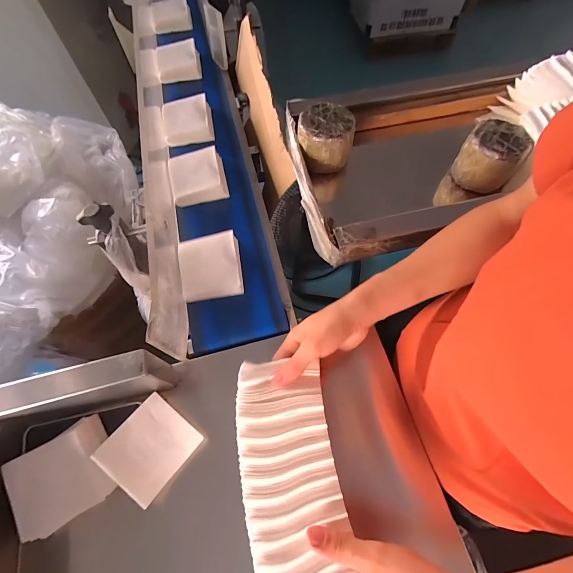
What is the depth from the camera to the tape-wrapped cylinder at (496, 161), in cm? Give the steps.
Edges: (512, 123), (468, 191)
True size across the view: about 12.7 cm
Size in the image = sqrt((512 - 468)^2 + (191 - 123)^2) = 81 px
Focal length: about 320 px
Depth = focal length * true size / size in the image = 320 * 12.7 / 81 = 50.2 cm
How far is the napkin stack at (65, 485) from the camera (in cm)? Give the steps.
Edges: (7, 495), (107, 436)
True size across the view: about 13.6 cm
Size in the image = sqrt((107 - 7)^2 + (495 - 436)^2) = 116 px
Depth = focal length * true size / size in the image = 320 * 13.6 / 116 = 37.5 cm
